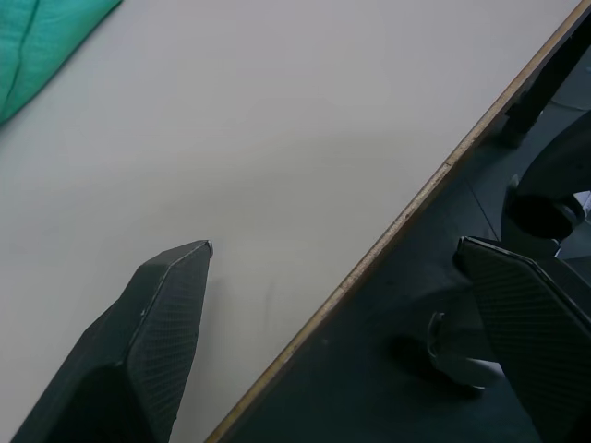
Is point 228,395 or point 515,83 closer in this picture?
point 228,395

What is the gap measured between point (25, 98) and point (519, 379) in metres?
0.202

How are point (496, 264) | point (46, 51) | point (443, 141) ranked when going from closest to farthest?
point (496, 264), point (443, 141), point (46, 51)

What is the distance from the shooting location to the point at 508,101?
0.124 metres

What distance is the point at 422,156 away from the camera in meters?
0.115

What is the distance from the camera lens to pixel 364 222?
0.107 m

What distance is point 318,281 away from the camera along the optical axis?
10.1cm

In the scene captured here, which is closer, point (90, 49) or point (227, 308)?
point (227, 308)

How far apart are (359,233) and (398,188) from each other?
0.064 ft

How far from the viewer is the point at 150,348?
0.061 metres

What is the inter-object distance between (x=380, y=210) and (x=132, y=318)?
7.4 cm

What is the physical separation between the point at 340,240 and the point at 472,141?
5.6 centimetres

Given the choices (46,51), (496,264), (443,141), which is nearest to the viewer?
(496,264)

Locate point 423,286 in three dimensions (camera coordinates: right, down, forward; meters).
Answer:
(0.270, 0.137, 0.760)

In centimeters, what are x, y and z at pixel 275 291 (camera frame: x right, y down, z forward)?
(-0.5, 1.9, 10.1)

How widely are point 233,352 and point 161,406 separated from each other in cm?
3.2

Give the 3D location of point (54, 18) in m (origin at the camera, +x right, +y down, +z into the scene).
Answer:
(-0.113, -0.095, 0.168)

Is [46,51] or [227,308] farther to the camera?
[46,51]

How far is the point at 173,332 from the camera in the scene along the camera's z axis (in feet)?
0.230

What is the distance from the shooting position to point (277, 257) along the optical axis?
0.347 ft

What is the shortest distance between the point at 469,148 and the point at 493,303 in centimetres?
5.6

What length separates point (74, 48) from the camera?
168 mm

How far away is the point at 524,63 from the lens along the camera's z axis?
13.0cm
